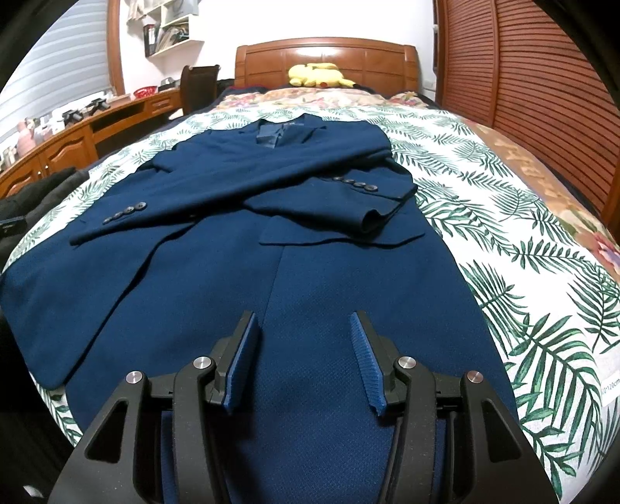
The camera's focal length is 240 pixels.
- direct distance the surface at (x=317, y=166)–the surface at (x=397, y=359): 0.232 metres
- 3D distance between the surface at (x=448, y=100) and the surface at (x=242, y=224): 1.571 metres
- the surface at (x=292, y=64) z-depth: 1.404 metres
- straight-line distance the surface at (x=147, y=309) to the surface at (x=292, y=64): 1.988 metres
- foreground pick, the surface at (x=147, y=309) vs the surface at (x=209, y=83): the surface at (x=147, y=309)
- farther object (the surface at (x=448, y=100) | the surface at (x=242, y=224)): the surface at (x=448, y=100)
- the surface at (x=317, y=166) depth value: 0.259 metres
